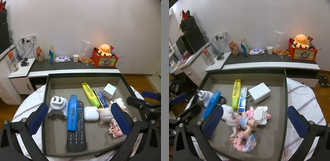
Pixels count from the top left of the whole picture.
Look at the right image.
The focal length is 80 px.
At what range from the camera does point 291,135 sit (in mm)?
124

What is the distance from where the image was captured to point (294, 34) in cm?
68.4

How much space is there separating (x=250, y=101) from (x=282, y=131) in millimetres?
120

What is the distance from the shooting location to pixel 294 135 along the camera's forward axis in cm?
12.1

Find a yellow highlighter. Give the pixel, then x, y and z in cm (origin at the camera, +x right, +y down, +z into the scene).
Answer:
(236,94), at (-3.8, 4.0, 22.0)

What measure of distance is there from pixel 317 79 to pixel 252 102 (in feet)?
3.06

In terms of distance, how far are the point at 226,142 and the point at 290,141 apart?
0.529 ft

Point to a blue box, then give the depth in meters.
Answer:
[242,99], 0.203 meters

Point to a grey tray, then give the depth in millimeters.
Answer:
(276, 124), 154 millimeters

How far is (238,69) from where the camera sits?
233 mm

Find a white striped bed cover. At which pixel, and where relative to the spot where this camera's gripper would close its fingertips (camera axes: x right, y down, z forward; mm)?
[303,99], offset (140, 7, 43)

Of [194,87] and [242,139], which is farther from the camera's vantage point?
[194,87]

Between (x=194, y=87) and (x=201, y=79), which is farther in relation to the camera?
(x=194, y=87)

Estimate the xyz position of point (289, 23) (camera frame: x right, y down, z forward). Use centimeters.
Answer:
(44.2, -66.5, 60.1)

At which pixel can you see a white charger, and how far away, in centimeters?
(259,93), 19.3 centimeters

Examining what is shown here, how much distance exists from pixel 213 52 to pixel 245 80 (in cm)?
114.0

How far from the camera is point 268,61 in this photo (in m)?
0.80

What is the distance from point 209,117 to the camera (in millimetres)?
74

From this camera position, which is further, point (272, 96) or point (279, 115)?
point (272, 96)

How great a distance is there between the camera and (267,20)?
653 millimetres

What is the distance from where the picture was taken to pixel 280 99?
19.2 cm

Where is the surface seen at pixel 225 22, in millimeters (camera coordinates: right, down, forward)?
(-324, -762, 756)
